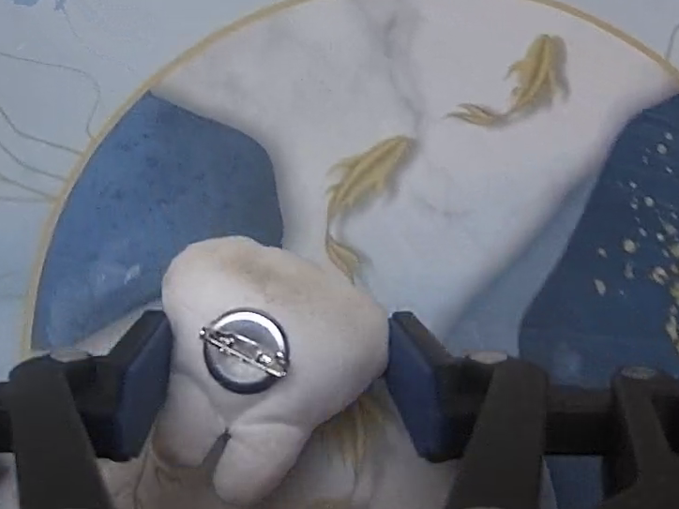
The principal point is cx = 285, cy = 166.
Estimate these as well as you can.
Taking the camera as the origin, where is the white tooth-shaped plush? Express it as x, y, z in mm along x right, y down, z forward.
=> [9, 29, 131]
